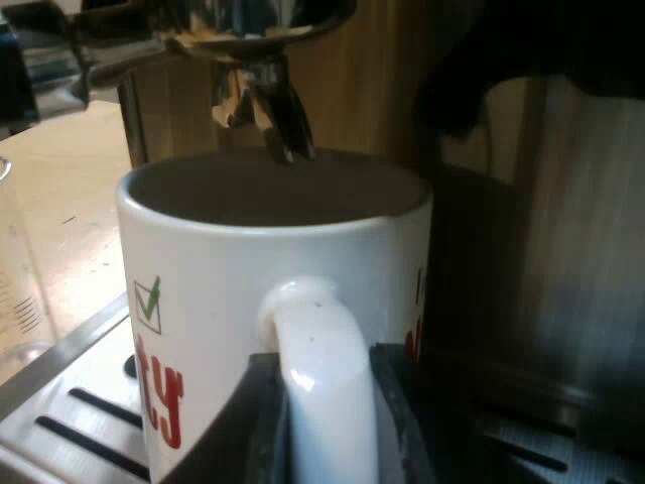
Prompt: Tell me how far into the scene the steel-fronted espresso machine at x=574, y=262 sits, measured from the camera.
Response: 19.9 cm

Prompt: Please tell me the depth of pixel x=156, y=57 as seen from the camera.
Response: 15.1 cm

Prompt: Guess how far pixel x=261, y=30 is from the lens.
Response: 14.5 cm

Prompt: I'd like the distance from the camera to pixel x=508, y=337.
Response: 22.6 cm

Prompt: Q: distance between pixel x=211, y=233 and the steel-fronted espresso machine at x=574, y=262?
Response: 12.7 cm

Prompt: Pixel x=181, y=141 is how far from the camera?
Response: 24.3 cm

